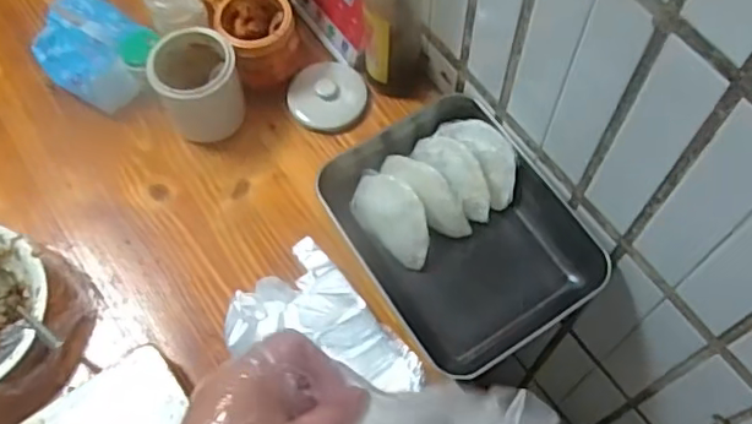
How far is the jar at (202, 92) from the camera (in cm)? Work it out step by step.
Opposite edges: (196, 27), (196, 143)
True size: about 12.2 cm
Size in the image = 143 - 27 = 116 px
Focal length: about 740 px
Depth = focal length * true size / size in the image = 740 * 12.2 / 116 = 77.8 cm
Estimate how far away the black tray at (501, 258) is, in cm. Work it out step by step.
Opposite edges: (393, 123), (539, 336)
True size: about 25.6 cm
Size in the image = sqrt((539 - 393)^2 + (336 - 123)^2) = 258 px
Depth = focal length * true size / size in the image = 740 * 25.6 / 258 = 73.4 cm
